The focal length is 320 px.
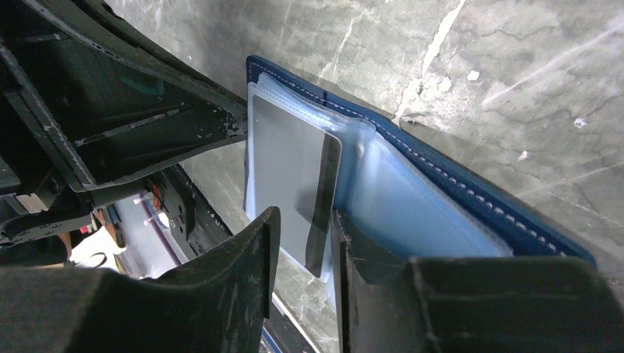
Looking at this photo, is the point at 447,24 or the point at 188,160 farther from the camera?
the point at 188,160

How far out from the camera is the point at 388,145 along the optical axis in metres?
0.12

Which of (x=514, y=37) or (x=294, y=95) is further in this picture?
(x=294, y=95)

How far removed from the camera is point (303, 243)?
0.17 m

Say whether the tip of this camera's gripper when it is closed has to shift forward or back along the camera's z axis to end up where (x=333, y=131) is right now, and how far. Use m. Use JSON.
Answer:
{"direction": "back", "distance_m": 0.024}

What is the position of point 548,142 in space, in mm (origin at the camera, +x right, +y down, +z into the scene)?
(62, -9, 85)

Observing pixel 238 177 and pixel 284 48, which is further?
pixel 238 177

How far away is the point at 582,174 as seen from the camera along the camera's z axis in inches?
3.22

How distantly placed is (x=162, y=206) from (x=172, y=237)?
0.07 meters

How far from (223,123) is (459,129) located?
0.11 meters

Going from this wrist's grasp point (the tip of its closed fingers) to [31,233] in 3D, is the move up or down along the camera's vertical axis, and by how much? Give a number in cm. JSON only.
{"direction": "down", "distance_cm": 3.1}

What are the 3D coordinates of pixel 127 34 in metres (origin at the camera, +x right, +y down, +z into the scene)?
(-0.081, -0.059, 0.134)

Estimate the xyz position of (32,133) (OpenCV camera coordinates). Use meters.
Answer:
(-0.112, -0.016, 0.124)

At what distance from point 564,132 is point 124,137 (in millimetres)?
161

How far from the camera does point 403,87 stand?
4.30 inches

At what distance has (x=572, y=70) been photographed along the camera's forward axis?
76 millimetres

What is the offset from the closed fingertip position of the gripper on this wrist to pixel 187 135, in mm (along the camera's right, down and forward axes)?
(-57, -38, 4)

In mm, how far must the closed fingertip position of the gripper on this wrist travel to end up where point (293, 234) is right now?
27

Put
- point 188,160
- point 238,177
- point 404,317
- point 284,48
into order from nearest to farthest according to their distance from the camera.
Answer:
1. point 404,317
2. point 284,48
3. point 238,177
4. point 188,160

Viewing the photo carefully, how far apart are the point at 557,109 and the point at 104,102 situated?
0.521 ft

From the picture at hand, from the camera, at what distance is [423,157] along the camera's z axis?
4.32 inches

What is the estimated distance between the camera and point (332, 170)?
0.436ft

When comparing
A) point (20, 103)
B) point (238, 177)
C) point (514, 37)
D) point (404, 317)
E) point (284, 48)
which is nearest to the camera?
point (404, 317)

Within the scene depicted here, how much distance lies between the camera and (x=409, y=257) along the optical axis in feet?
0.40

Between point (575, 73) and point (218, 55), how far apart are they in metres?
0.17

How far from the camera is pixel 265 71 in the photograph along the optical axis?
6.04 inches

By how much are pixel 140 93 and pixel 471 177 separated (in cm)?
13.4
